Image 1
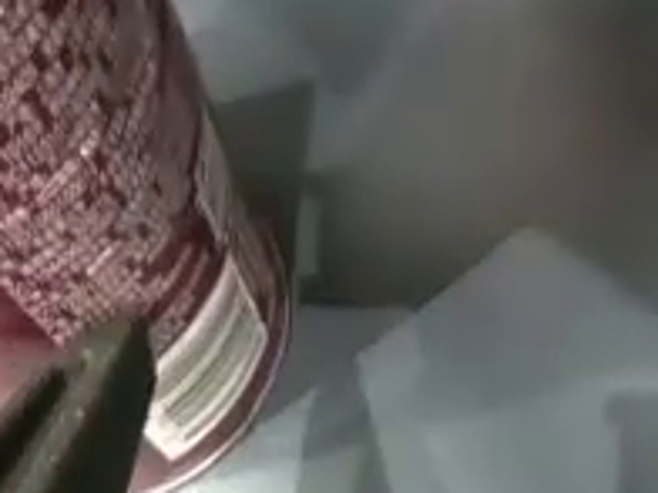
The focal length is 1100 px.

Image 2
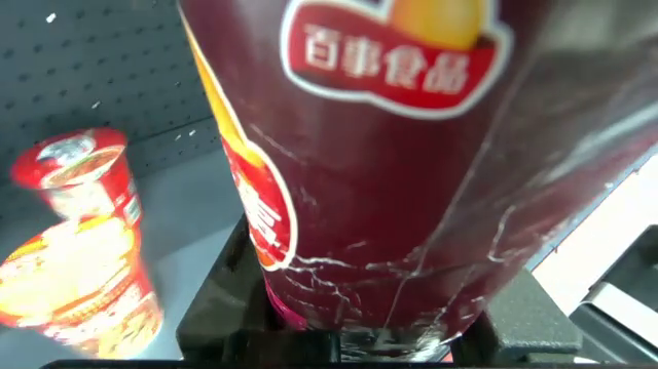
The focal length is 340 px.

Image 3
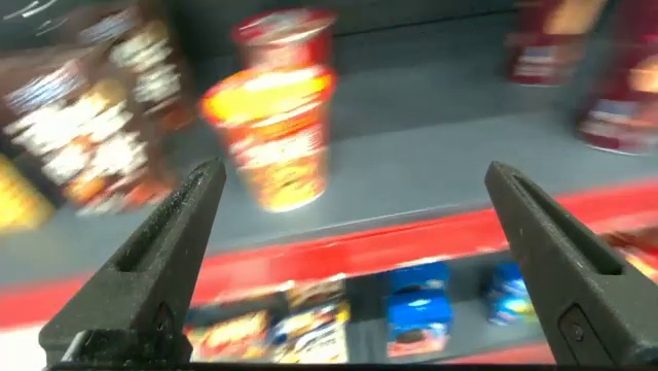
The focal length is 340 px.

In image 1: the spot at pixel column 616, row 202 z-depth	213 millimetres
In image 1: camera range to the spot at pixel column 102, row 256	134 millimetres
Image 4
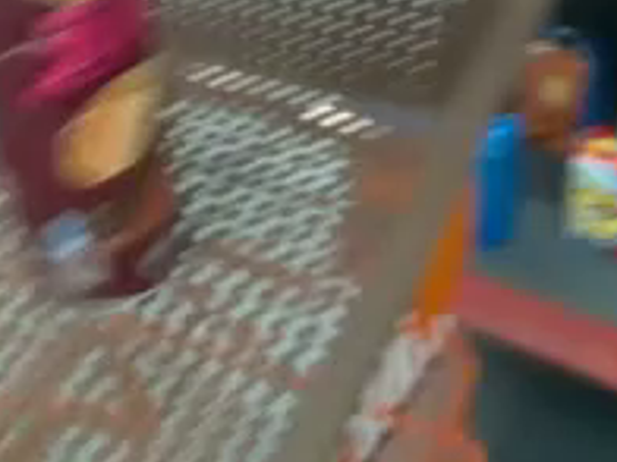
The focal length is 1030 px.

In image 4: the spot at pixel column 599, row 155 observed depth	706 millimetres
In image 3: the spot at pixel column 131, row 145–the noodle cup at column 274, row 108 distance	137 millimetres
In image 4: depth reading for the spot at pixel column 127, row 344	386 millimetres
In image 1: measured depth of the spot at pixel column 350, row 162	221 millimetres
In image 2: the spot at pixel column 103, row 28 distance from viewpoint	362 millimetres
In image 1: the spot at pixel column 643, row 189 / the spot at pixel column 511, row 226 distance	27 millimetres
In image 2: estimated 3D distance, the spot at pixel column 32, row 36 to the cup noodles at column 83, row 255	244 millimetres
